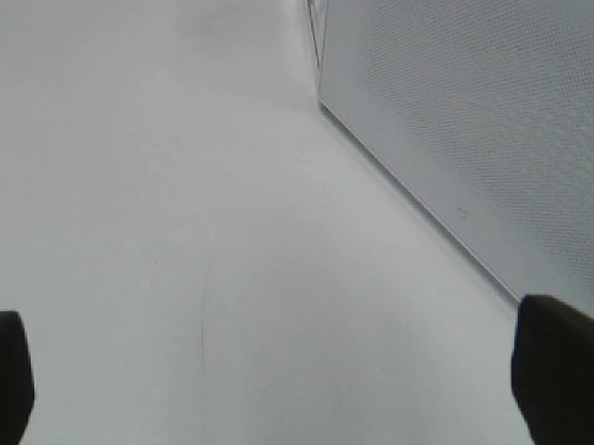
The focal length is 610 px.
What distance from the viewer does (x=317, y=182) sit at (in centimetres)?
48.3

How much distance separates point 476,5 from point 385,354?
21.6cm

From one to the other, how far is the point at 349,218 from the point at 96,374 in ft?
0.683

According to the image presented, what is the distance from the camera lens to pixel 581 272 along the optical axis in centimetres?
35.8

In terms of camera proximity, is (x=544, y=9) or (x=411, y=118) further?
(x=411, y=118)

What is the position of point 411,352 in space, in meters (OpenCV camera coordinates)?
(0.072, 0.081, 0.395)

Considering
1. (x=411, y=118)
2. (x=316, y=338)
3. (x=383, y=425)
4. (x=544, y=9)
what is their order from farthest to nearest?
(x=411, y=118)
(x=316, y=338)
(x=383, y=425)
(x=544, y=9)

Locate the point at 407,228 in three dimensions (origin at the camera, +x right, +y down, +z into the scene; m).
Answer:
(0.082, 0.004, 0.458)

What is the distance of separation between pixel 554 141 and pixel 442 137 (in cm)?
9.0

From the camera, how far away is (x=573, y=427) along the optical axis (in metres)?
0.106

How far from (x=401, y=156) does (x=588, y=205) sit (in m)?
0.157

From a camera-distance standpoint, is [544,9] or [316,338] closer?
[544,9]

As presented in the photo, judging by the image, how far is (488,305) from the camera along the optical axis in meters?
0.419

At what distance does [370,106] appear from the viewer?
0.476 meters

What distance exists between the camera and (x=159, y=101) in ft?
1.768

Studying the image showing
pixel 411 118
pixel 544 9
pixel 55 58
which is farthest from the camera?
pixel 55 58

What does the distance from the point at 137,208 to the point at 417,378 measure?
235mm

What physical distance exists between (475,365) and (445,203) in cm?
11.4

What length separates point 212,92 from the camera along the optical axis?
55.0 centimetres

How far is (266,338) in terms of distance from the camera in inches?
15.57

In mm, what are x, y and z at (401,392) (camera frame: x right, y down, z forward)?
(62, 102, 377)

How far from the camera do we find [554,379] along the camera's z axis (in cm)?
11.0

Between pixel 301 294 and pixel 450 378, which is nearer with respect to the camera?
pixel 450 378
